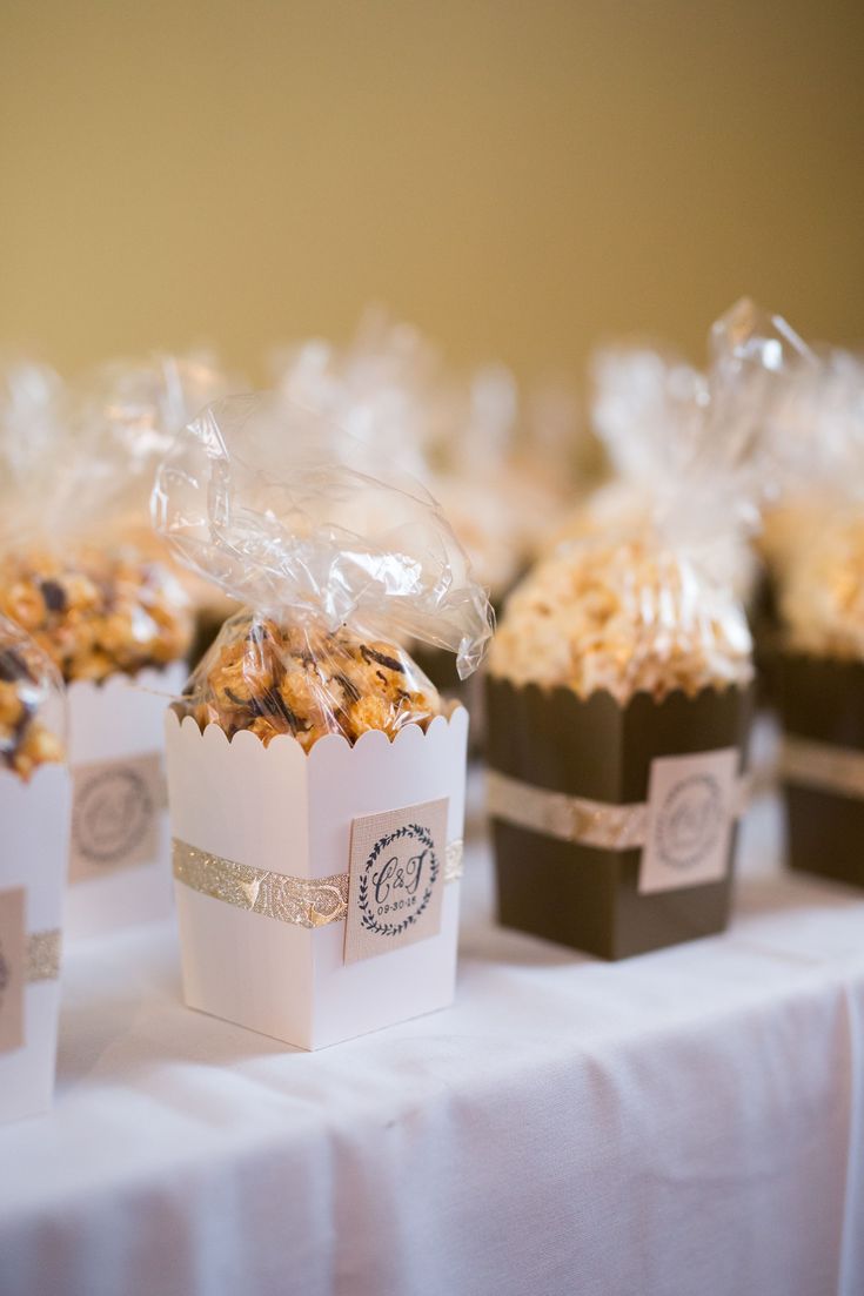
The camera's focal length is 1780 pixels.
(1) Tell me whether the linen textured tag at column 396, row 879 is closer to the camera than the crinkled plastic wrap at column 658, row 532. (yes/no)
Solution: yes
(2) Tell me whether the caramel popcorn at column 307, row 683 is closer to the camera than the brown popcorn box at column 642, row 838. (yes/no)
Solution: yes
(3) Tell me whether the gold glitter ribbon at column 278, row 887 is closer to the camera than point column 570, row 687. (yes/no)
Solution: yes
